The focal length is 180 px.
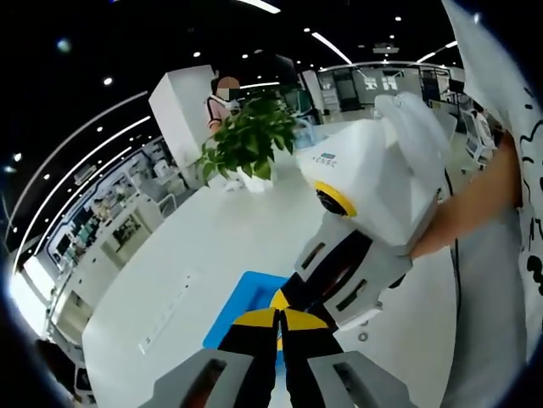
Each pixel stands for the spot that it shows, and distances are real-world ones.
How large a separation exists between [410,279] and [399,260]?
22.5 centimetres

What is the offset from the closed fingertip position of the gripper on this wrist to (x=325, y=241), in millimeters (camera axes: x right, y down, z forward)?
(32, -40, 23)

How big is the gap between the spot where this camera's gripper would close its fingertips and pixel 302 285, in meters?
0.025

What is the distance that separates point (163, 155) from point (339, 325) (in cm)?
493.1

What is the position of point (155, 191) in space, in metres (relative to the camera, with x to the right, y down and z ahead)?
(-1.568, -0.340, 1.831)

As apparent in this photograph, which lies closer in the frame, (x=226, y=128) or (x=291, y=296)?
(x=291, y=296)

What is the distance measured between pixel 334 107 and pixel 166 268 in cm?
530.3

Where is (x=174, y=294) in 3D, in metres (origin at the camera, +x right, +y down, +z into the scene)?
(-0.286, 0.203, 0.389)

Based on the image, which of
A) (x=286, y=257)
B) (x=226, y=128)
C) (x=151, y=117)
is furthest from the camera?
(x=151, y=117)

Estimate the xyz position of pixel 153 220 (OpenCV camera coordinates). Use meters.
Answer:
(-1.711, 0.023, 1.981)

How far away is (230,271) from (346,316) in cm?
34.8

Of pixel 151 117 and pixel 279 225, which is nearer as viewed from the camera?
pixel 279 225

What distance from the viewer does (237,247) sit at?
1.515ft

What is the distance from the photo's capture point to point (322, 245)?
0.139 meters

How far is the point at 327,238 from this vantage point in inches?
5.46

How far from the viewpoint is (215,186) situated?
3.005 ft

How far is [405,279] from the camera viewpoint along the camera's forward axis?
24.6 cm

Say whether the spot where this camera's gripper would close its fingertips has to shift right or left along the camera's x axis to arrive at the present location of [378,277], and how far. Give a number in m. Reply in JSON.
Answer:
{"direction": "right", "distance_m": 0.059}

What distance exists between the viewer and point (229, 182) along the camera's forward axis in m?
0.789

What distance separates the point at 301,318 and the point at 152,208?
246.0cm

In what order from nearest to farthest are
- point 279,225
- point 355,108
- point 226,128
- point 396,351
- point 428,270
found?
point 396,351
point 428,270
point 279,225
point 226,128
point 355,108

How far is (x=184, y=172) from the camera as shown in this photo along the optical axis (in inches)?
101.09

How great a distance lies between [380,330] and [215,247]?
45.3 cm

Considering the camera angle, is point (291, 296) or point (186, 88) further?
point (186, 88)

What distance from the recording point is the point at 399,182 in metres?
0.068

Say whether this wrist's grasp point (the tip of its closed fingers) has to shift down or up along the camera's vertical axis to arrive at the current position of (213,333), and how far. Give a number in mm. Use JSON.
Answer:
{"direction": "down", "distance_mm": 127}

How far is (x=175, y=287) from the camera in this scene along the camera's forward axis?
409 mm
